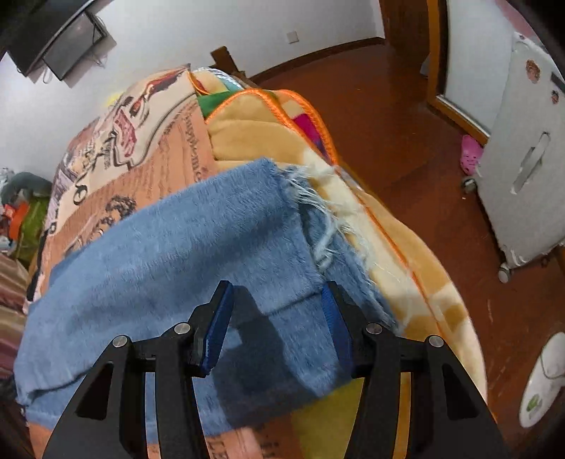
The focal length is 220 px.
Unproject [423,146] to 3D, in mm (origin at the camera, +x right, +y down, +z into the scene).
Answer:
(672, -402, 771)

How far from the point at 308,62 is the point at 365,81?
0.55m

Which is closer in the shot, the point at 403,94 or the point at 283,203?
the point at 283,203

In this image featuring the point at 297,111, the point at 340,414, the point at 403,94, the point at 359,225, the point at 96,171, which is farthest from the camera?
the point at 403,94

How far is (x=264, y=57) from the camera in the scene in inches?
46.08

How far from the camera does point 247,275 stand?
13.2 centimetres

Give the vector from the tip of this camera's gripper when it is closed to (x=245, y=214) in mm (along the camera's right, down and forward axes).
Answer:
(-20, -49, 3)

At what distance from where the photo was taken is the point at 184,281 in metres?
0.12

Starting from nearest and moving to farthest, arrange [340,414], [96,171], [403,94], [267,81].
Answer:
[340,414]
[96,171]
[403,94]
[267,81]

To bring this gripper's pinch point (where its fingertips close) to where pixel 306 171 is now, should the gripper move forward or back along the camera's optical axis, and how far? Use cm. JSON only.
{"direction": "forward", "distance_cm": 4.1}

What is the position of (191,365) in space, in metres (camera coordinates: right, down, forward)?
(-0.029, 0.045, 0.061)

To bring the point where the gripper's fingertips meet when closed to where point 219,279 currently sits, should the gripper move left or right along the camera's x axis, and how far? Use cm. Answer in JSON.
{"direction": "left", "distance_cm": 3.7}

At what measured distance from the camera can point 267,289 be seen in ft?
0.42

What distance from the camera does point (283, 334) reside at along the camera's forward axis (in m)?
0.12

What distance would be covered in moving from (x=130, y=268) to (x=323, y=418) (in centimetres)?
15.6

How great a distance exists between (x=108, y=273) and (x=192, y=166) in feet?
0.44

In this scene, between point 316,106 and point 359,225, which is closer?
point 359,225

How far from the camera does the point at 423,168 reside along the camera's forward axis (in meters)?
0.73

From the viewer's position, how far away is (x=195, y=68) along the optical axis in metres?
1.05

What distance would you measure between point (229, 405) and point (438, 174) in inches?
39.11

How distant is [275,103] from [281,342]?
22.7cm

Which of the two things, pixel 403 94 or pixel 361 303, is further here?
pixel 403 94

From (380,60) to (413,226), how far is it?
1.40m

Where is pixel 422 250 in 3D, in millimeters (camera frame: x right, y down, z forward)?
(149, 16, 186)

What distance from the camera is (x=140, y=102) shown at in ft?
1.09

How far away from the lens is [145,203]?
21.8 centimetres

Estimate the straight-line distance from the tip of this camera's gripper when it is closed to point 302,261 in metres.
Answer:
0.03
